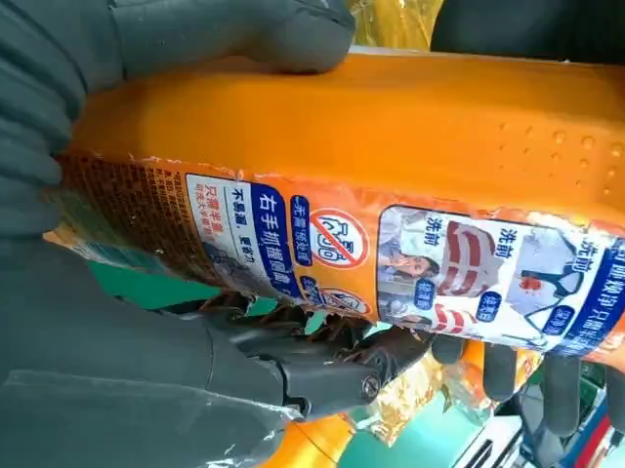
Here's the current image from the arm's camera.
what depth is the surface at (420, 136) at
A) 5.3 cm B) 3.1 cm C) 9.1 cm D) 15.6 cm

C

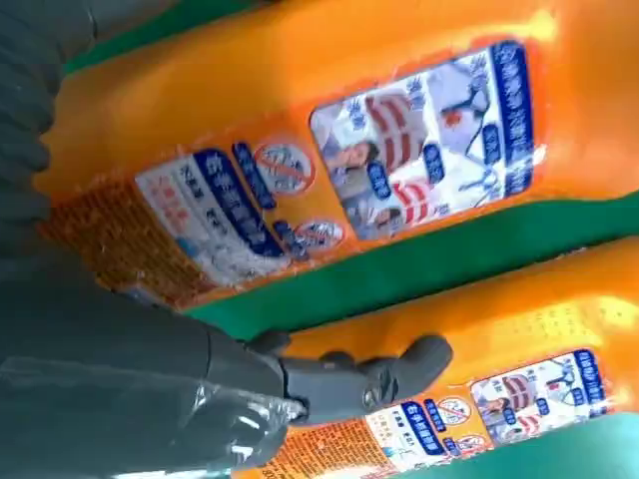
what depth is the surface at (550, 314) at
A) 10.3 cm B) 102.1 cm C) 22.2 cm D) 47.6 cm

C

